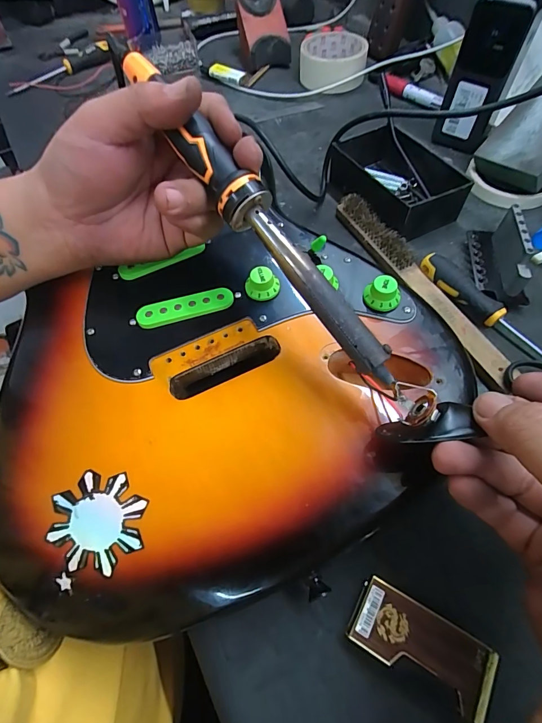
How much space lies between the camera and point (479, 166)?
0.395 m

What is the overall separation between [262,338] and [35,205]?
16.8 cm

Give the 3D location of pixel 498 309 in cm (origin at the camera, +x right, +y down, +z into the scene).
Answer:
(18.0, -4.1, 29.0)

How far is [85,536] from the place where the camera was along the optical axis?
200mm

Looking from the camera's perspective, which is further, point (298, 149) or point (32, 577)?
point (298, 149)

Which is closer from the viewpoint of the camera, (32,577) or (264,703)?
(264,703)

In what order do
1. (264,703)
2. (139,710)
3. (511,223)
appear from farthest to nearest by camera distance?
(511,223), (139,710), (264,703)

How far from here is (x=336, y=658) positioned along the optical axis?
201 mm

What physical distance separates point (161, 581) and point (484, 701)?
170mm

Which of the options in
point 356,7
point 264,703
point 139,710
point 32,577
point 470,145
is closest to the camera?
point 264,703

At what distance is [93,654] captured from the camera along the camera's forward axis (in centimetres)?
22.9

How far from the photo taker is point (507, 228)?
313mm

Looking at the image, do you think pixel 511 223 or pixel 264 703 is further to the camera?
pixel 511 223

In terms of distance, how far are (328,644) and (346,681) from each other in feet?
0.060

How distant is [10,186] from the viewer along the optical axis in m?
0.238

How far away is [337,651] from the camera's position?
0.203 m

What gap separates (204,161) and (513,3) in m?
0.341

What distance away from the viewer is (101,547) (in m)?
0.198

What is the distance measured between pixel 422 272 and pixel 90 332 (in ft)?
0.903

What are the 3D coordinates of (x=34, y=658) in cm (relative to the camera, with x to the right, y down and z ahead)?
(-13.1, 16.4, 20.3)

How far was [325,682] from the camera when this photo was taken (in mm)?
196

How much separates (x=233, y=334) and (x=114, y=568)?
0.502 ft

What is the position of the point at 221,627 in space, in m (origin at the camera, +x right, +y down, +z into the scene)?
(-0.028, 0.152, 0.210)
